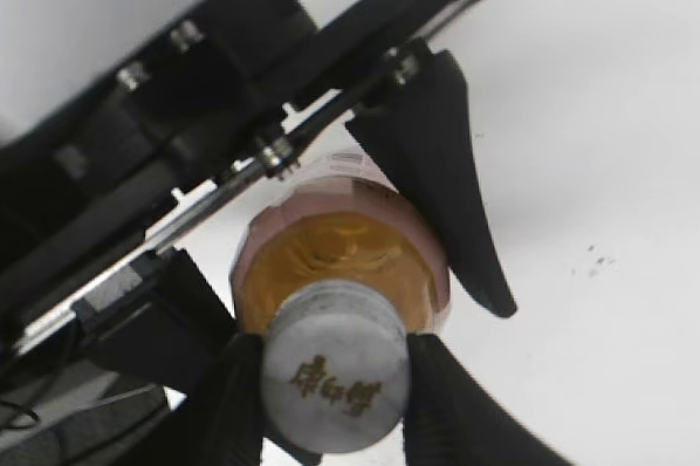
EE vertical move in image to aim at the bottle @ (x=341, y=269) = up
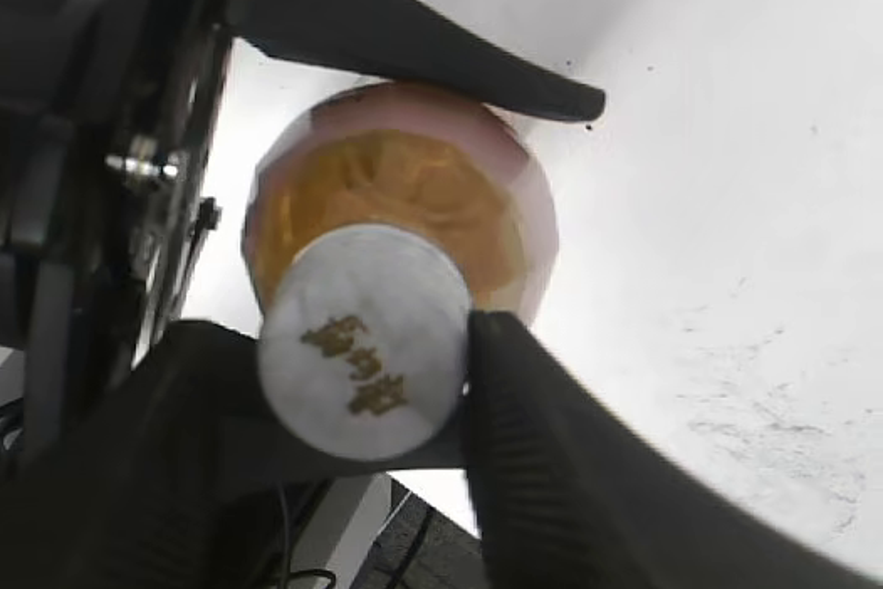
EE vertical move in image to aim at the bottle @ (x=400, y=215) = up
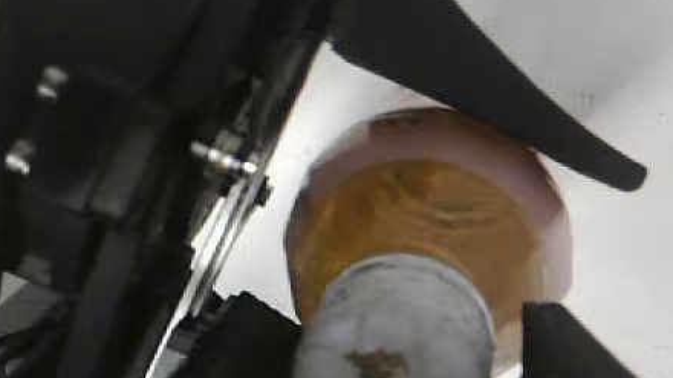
EE vertical move in image to aim at the bottle @ (x=427, y=227) = up
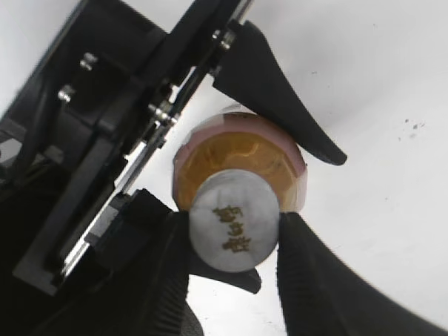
EE vertical move in image to aim at the grey-white cap @ (x=234, y=213) = up
